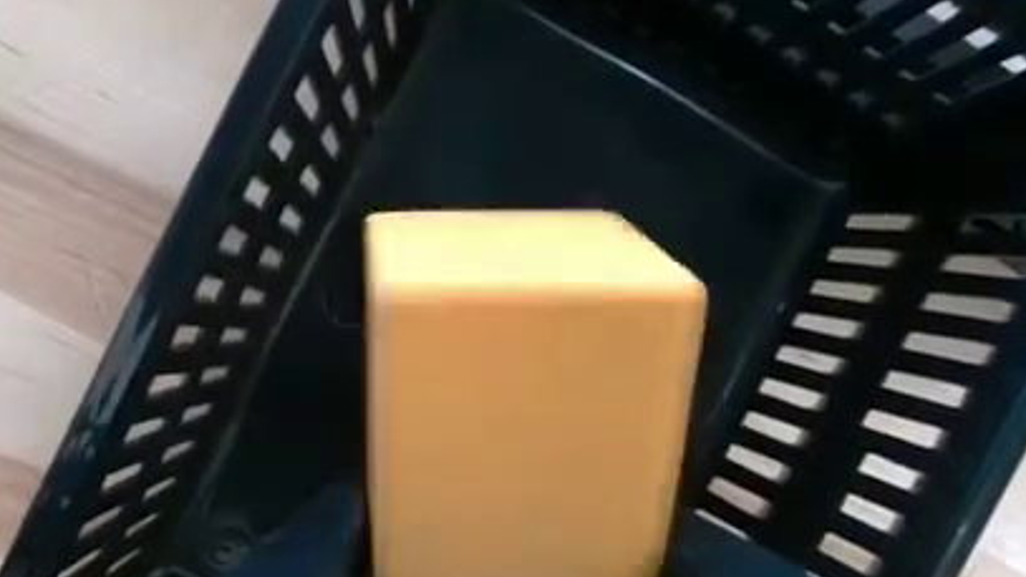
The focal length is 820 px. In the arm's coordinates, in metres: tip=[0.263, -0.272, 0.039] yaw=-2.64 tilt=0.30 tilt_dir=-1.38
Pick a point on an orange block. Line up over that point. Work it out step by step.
Orange block: at (523, 487)
Going straight down, the gripper lands at: (495, 514)
Offset right in the image ~ -0.003 m
Offset up in the image ~ 0.011 m
Image right, in the arm's axes = (cos(yaw), sin(yaw)) = (cos(-2.64), sin(-2.64)) = (-0.877, -0.481)
Image up, in the arm's axes = (-sin(yaw), cos(yaw)) = (0.481, -0.877)
Move = offset right * image right + offset up * image up = -0.003 * (-0.877, -0.481) + 0.011 * (0.481, -0.877) = (0.008, -0.008) m
Target = tip + move = (0.263, -0.272) + (0.008, -0.008) = (0.271, -0.280) m
Distance to move = sqrt(0.008**2 + (-0.008)**2) = 0.011 m
Lined up before the move (within 0.02 m)? 0.011 < 0.02, so yes
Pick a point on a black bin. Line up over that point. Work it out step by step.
Black bin: at (906, 197)
Going straight down, the gripper lands at: (495, 514)
Offset right in the image ~ 0.075 m
Offset up in the image ~ 0.048 m
Image right, in the arm's axes = (cos(yaw), sin(yaw)) = (cos(-2.64), sin(-2.64)) = (-0.877, -0.481)
Image up, in the arm's axes = (-sin(yaw), cos(yaw)) = (0.481, -0.877)
Move = offset right * image right + offset up * image up = 0.075 * (-0.877, -0.481) + 0.048 * (0.481, -0.877) = (-0.043, -0.078) m
Target = tip + move = (0.263, -0.272) + (-0.043, -0.078) = (0.220, -0.350) m
Distance to move = sqrt((-0.043)**2 + (-0.078)**2) = 0.089 m
Lined up before the move (within 0.02 m)? 0.089 >= 0.02, so no
